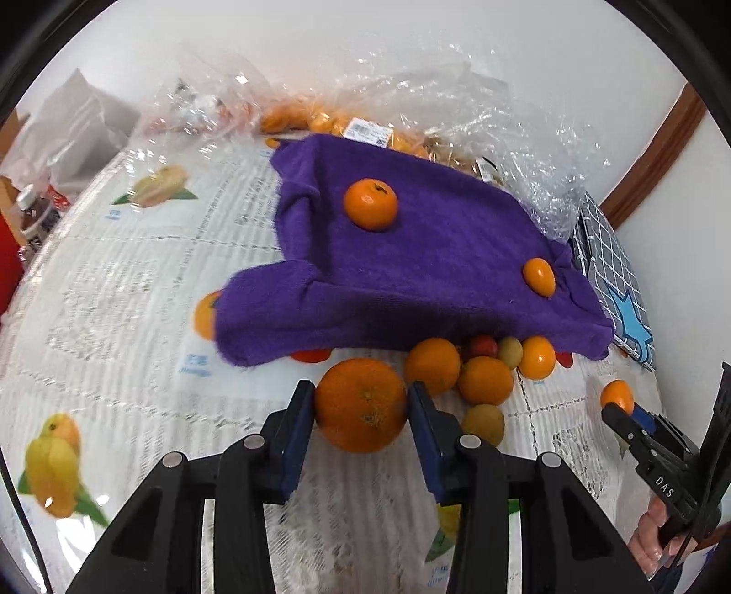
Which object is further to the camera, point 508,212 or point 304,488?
point 508,212

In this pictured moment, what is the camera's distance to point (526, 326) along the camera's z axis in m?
0.177

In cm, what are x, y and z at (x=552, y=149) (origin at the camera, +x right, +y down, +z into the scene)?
(26.8, -23.6, 27.3)

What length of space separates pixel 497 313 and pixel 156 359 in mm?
204

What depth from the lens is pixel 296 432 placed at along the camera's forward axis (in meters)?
0.079

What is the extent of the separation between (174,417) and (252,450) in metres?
0.076

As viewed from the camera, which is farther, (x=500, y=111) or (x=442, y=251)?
(x=500, y=111)

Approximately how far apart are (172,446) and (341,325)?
0.353ft

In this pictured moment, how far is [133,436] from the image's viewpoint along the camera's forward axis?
0.096 meters

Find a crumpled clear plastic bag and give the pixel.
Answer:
[479, 119]

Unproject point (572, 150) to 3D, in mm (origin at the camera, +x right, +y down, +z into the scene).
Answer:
(257, -202, 222)

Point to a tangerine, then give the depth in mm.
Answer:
[370, 204], 195 mm

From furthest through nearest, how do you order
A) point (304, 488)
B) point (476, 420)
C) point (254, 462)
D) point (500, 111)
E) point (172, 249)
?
1. point (500, 111)
2. point (172, 249)
3. point (476, 420)
4. point (304, 488)
5. point (254, 462)

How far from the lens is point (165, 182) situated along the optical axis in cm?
18.3

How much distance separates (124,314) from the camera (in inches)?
4.94

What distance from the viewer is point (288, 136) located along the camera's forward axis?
0.298 m

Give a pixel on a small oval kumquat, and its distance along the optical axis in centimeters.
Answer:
(539,276), 23.8 centimeters

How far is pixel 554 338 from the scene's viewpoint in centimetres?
19.9

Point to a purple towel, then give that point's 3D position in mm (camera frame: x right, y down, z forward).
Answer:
(434, 256), at (62, -51, 227)

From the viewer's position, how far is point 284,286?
0.126 meters

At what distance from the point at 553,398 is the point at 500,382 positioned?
0.093 m
